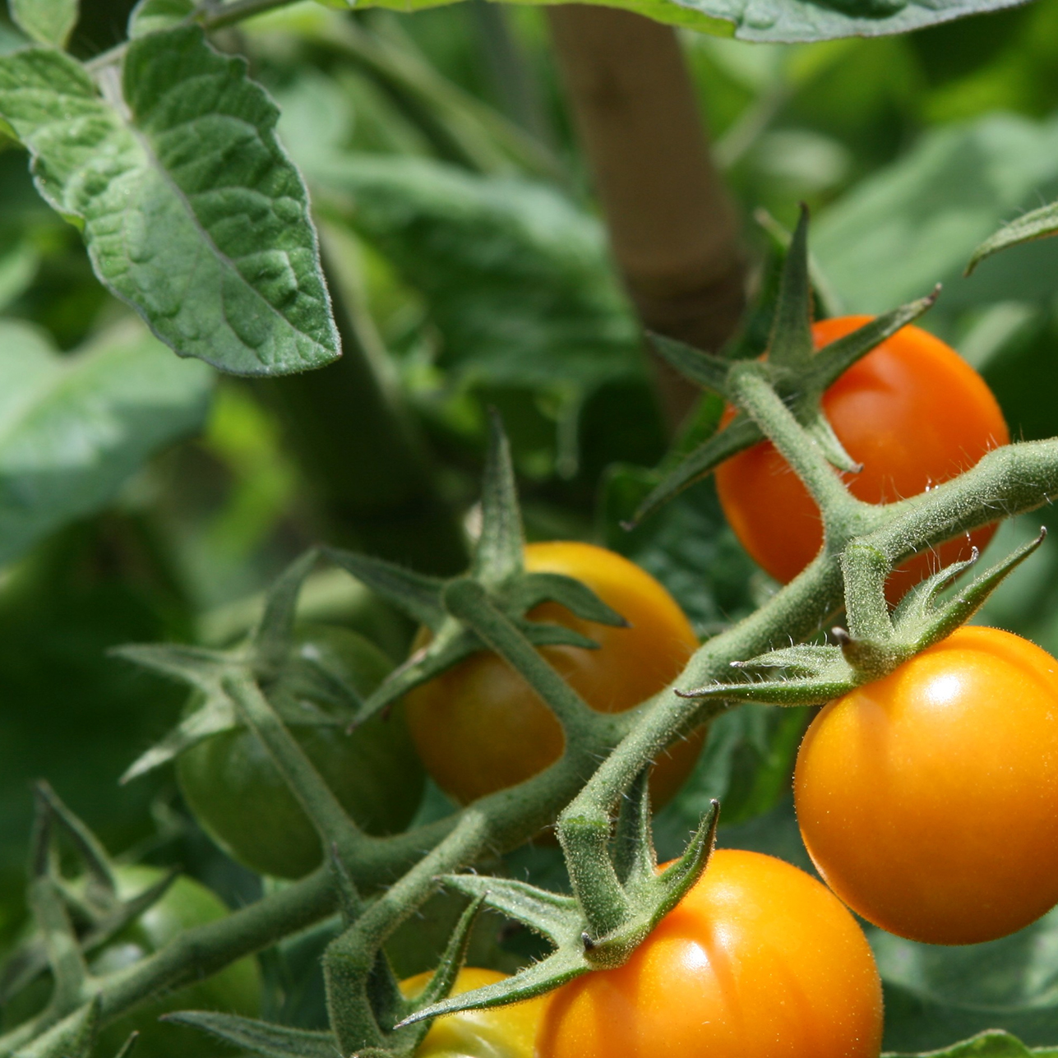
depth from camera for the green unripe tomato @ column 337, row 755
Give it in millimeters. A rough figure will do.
248 mm
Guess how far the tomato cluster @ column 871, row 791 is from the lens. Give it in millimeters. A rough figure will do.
203 mm
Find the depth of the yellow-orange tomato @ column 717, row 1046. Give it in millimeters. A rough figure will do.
202 mm
